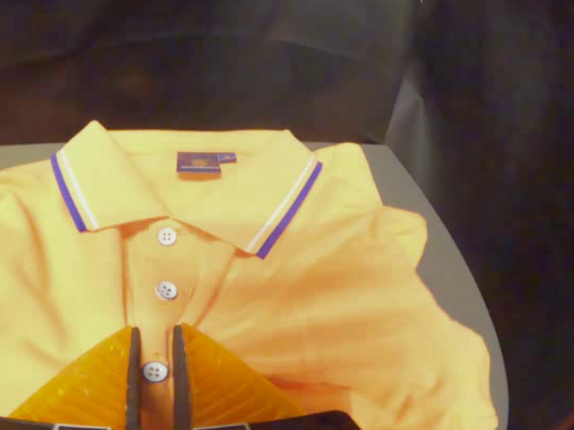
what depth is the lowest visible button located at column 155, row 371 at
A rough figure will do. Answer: around 11 cm
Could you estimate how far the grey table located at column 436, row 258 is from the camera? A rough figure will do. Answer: around 21 cm
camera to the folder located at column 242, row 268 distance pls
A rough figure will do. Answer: not visible
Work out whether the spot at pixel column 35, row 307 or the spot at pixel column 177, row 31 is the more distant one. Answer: the spot at pixel column 177, row 31
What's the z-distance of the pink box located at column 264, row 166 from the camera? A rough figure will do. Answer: not visible
